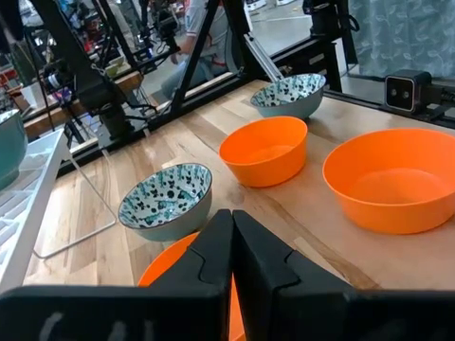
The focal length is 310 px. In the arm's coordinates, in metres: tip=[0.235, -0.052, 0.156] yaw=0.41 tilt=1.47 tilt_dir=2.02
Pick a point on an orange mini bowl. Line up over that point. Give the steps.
Orange mini bowl: pixel (400, 170)
Going straight down, the gripper lands: below the image
Offset right in the image ≈ 0.152 m
Offset up in the image ≈ 0.204 m
Image right, in the arm's axes = (cos(yaw), sin(yaw)) = (cos(0.41), sin(0.41)) = (0.917, 0.399)
Image up, in the arm's axes = (-sin(yaw), cos(yaw)) = (-0.399, 0.917)
Move = offset right * image right + offset up * image up = 0.152 * (0.917, 0.399) + 0.204 * (-0.399, 0.917) = (0.058, 0.248) m
Goal = tip + move = (0.235, -0.052) + (0.058, 0.248) = (0.293, 0.196) m
Distance to move = sqrt(0.058^2 + 0.248^2) = 0.255 m
Already lined up (within 0.02 m)? 0.255 >= 0.02, so no
